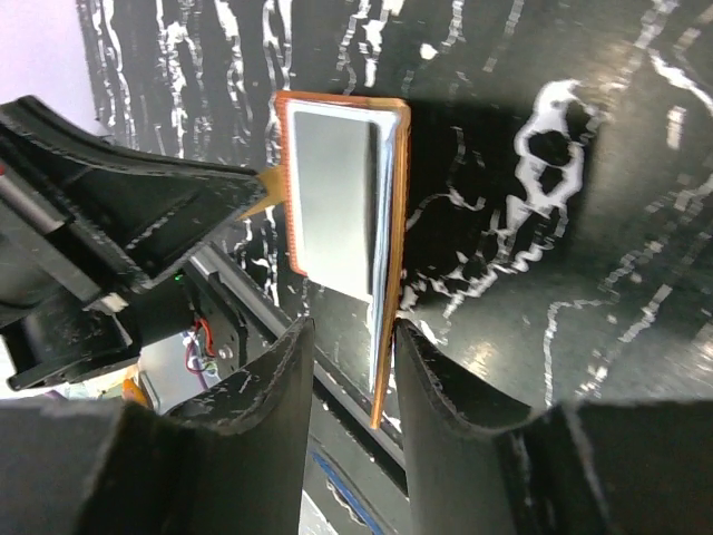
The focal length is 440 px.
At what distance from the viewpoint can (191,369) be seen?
511 mm

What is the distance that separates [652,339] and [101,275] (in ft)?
0.768

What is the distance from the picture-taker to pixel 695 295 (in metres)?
0.128

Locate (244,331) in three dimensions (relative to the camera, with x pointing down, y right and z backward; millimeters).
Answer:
(51, -101, -378)

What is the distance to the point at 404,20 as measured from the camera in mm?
172

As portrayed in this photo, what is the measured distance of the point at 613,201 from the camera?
0.136 meters

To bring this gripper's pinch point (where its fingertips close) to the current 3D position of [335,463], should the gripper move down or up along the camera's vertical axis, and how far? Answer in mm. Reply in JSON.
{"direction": "down", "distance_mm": 124}

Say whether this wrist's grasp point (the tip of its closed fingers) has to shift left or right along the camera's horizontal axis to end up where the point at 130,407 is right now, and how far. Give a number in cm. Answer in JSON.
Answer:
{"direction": "left", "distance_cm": 1.8}

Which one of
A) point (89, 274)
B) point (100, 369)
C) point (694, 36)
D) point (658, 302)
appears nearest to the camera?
point (694, 36)

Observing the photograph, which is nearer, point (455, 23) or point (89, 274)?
point (455, 23)

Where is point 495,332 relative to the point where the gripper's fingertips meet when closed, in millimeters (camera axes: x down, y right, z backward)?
(6, 59, -36)

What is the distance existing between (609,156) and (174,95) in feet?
1.088

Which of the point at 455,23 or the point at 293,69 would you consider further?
the point at 293,69

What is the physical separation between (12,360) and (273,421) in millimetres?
359

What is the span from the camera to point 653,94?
0.121 metres

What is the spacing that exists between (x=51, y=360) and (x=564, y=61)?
0.383 m

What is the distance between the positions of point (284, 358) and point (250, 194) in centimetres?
15.7

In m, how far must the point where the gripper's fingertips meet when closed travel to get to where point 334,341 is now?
0.137

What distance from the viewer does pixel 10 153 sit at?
184 mm

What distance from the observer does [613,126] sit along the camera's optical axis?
0.428ft

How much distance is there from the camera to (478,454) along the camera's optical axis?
49 mm

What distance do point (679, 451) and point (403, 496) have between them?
0.270 meters

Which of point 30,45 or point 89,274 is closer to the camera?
point 89,274

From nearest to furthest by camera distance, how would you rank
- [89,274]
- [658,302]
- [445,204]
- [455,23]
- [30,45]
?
[658,302] → [455,23] → [445,204] → [89,274] → [30,45]

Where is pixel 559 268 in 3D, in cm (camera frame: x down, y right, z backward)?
(-0.1, 7.1, -15.6)

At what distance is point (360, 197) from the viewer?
200 millimetres

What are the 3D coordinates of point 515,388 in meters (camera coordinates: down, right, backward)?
(0.050, 0.066, -0.187)
